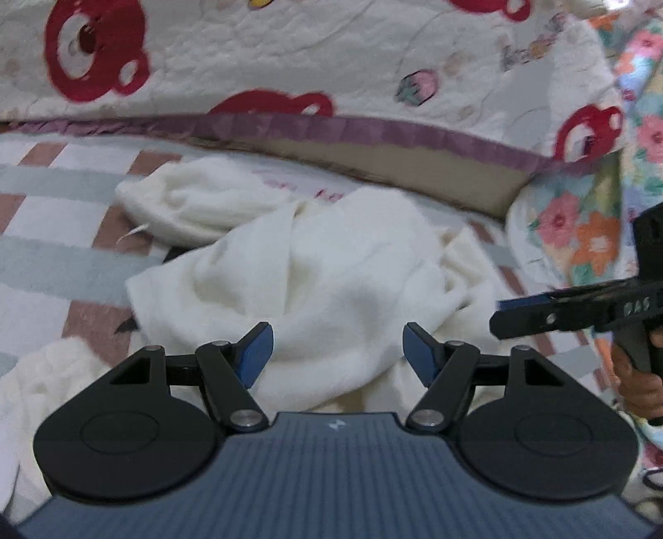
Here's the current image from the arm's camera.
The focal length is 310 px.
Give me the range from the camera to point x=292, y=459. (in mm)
49 mm.
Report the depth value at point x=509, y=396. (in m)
0.062 m.
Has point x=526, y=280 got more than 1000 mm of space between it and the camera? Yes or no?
No.
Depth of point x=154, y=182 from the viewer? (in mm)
286 mm.
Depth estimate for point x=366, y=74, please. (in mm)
422 mm.
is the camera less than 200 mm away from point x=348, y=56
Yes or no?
No.
